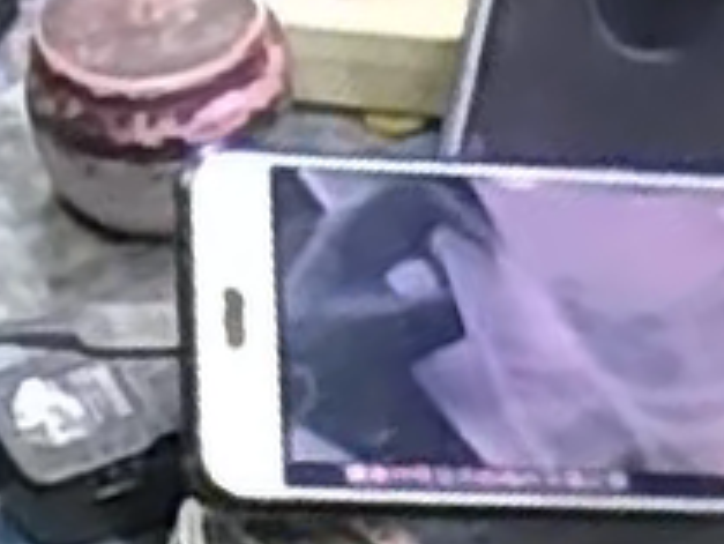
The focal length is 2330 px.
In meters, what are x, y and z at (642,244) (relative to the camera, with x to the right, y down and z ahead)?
(0.058, -0.006, 0.504)

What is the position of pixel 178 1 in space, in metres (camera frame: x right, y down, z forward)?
(-0.044, -0.065, 0.559)

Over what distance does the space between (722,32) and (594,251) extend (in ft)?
0.36

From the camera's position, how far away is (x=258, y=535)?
0.47 metres

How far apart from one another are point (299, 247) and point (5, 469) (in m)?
0.08

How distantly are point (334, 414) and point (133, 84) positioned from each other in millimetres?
114

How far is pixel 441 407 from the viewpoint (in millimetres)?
476

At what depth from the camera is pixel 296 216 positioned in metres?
0.48

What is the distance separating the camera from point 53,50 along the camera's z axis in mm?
552

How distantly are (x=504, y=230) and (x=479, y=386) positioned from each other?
0.04 m

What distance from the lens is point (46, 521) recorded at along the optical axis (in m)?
0.49

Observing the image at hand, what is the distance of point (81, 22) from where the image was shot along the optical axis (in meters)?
0.55

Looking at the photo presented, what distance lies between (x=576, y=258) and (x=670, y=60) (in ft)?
0.36

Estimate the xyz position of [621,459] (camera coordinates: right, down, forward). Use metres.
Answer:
(0.052, 0.038, 0.484)

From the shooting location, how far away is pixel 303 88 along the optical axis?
60.4 cm

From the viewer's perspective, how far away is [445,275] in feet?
1.60

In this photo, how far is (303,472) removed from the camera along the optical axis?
1.519 feet
